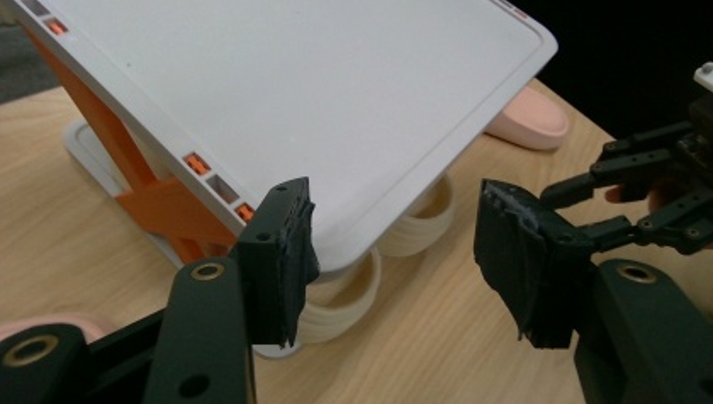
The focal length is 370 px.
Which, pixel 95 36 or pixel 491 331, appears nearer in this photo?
pixel 95 36

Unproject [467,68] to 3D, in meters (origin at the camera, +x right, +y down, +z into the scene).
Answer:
(0.061, -0.073, 0.202)

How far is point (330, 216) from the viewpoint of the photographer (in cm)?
13.1

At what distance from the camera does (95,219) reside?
0.906 feet

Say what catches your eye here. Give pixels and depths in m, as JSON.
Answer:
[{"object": "clogs", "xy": [355, 286], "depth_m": 0.246}]

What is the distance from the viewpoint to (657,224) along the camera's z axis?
0.744 ft

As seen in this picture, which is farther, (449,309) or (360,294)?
(449,309)

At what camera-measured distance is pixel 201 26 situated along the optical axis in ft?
0.538

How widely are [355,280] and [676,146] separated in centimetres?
24.4

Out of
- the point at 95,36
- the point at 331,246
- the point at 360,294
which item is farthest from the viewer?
the point at 360,294

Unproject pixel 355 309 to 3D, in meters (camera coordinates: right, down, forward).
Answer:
(-0.001, 0.067, 0.230)

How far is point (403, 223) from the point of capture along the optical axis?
0.271 metres

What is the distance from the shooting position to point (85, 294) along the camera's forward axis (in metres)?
0.248

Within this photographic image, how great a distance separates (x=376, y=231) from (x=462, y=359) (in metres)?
0.211

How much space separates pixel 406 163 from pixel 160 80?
0.103 metres

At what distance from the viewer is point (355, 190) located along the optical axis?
0.459ft

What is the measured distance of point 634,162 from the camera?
0.866ft

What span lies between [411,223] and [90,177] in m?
0.255
